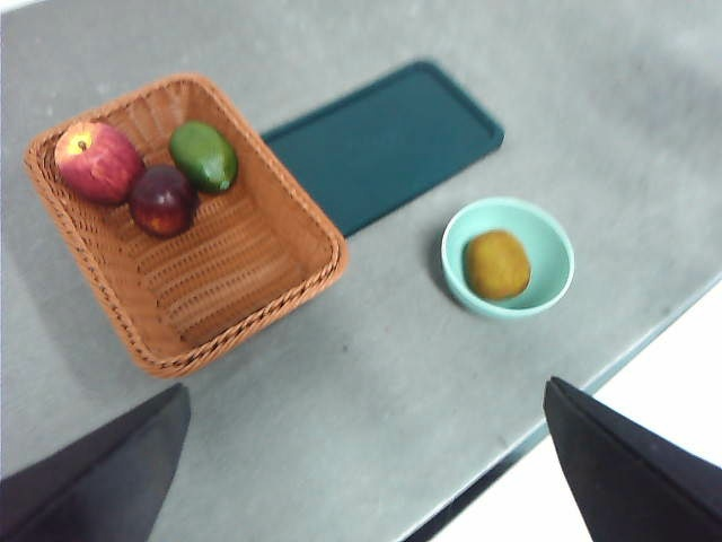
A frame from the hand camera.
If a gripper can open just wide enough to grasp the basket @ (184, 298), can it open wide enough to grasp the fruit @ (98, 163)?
yes
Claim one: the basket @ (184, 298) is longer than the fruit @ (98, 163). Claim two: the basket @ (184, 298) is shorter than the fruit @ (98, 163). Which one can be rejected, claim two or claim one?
claim two
